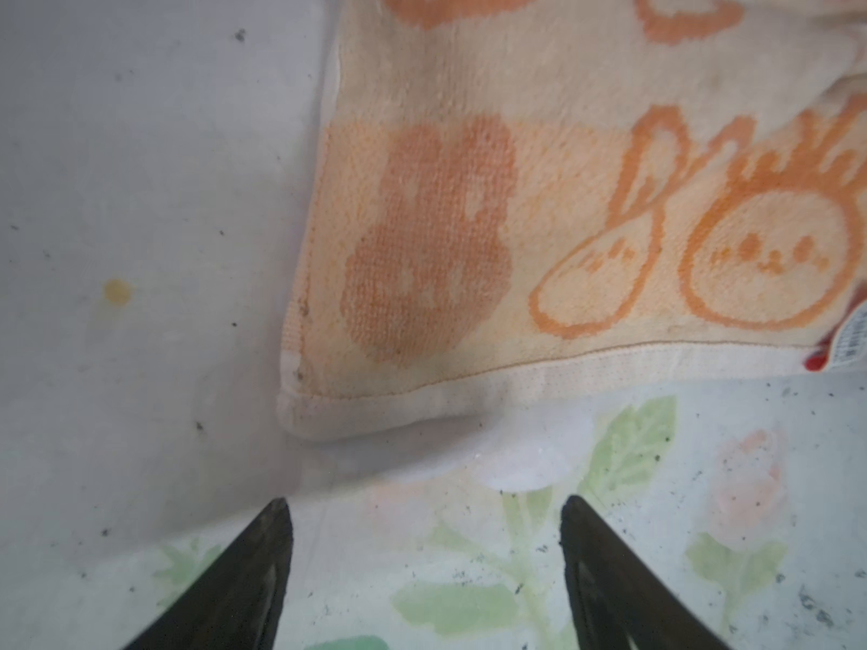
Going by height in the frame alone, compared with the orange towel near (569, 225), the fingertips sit lower.
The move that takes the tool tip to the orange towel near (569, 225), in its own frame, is 4.0 centimetres right, 6.2 centimetres up and 3.9 centimetres forward.
